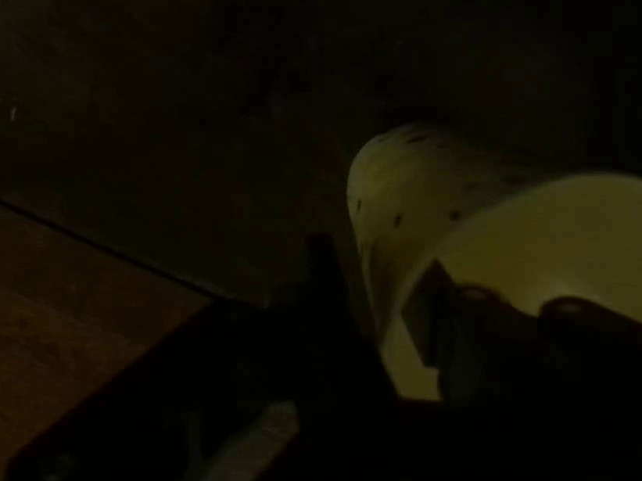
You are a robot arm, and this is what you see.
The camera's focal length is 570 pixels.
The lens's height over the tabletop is 8.6 in.
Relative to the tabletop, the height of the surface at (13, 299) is 0.0 in.
